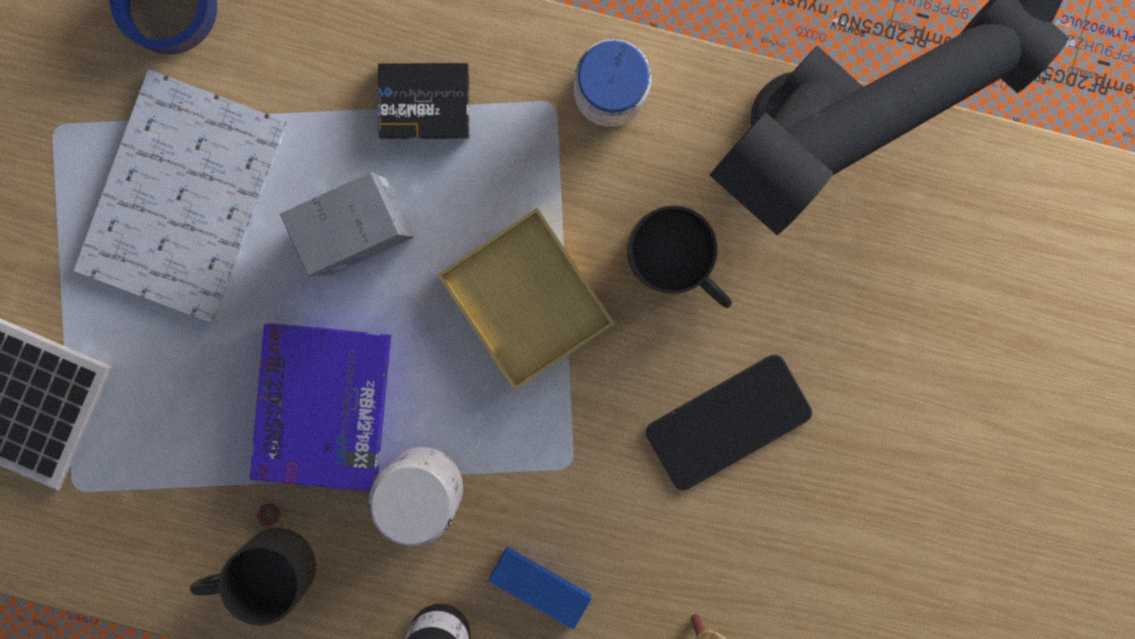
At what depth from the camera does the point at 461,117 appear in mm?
1757

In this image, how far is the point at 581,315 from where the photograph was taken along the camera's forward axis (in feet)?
5.866

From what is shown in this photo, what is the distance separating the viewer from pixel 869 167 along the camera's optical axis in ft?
5.863

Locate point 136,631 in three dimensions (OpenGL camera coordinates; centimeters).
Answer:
(-57.0, -41.2, -244.2)

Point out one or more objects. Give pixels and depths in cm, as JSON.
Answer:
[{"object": "phone", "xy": [729, 422], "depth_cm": 178.6}, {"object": "nut", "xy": [263, 519], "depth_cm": 178.9}]

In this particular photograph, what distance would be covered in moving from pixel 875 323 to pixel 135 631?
1.161 metres

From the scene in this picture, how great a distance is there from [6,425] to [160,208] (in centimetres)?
25.6

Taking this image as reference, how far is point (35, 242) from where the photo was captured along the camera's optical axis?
5.869ft

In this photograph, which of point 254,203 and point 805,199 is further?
point 254,203

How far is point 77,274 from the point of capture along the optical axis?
1790 mm

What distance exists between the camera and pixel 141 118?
177.4cm

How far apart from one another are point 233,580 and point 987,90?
1227 mm

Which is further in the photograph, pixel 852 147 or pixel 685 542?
pixel 685 542

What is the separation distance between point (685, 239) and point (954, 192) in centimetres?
26.5

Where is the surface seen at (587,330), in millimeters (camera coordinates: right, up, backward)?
(19, -11, -1788)

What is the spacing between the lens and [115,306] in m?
1.791

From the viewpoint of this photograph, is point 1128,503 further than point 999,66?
Yes

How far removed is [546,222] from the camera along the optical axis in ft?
5.758
